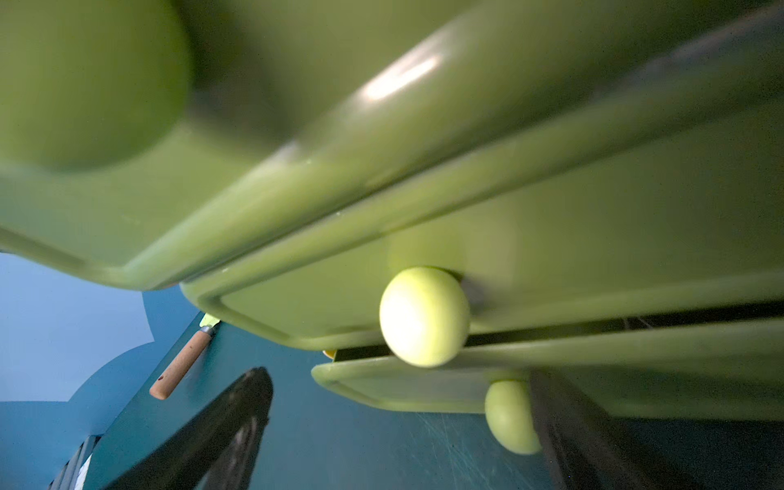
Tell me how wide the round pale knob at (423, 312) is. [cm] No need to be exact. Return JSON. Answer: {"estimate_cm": 2}
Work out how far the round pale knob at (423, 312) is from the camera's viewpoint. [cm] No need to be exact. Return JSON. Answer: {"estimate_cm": 6}
